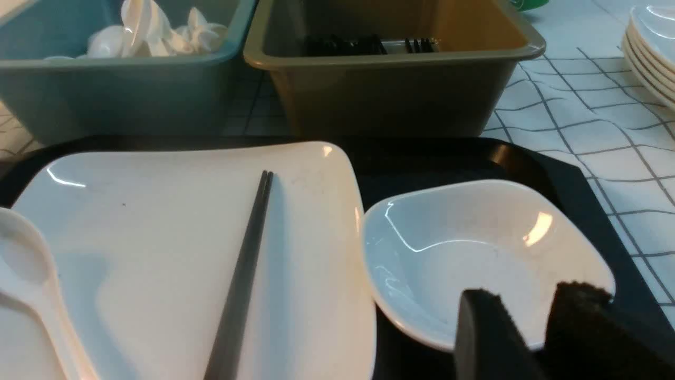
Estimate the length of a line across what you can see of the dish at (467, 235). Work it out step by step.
Physical size: about 13.0 cm
Opposite edges: (372, 288), (595, 248)
Apparent size = sqrt((595 - 372)^2 + (288 - 248)^2) = 227 px
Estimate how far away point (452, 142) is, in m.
0.417
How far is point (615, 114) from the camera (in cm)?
47.3
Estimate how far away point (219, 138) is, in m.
0.428
